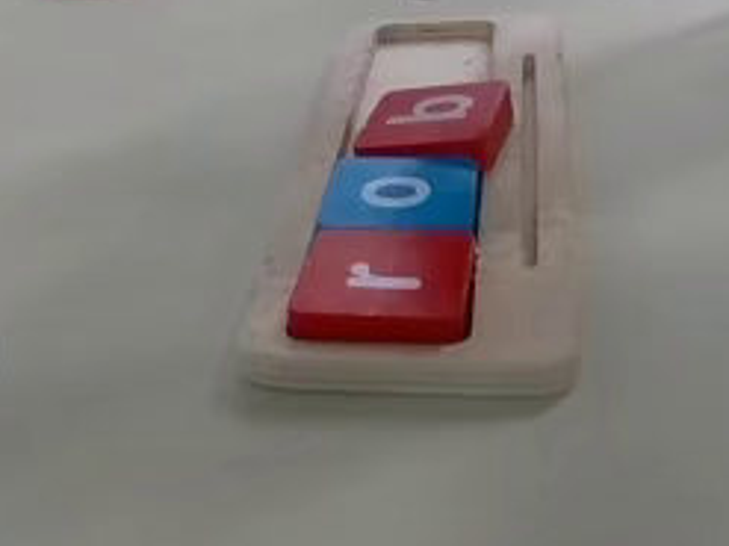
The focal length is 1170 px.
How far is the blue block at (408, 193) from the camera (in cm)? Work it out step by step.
Actual size: about 3.1 cm
Edge pixels: (326, 192), (479, 195)
Size in pixels = sqrt((479 - 326)^2 + (195 - 192)^2) = 153 px
Depth = focal length * actual size / size in pixels = 1170 * 3.1 / 153 = 23.7 cm
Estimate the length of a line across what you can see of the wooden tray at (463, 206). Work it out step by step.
Actual size: about 6.1 cm
Edge pixels: (281, 206), (574, 206)
Size in pixels = 574 - 281 = 293 px
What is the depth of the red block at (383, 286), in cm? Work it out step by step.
Actual size: about 3.1 cm
Edge pixels: (297, 284), (471, 289)
Size in pixels = sqrt((471 - 297)^2 + (289 - 284)^2) = 174 px
Depth = focal length * actual size / size in pixels = 1170 * 3.1 / 174 = 20.8 cm
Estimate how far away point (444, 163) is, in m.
0.248
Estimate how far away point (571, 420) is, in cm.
19.0
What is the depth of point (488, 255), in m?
0.223
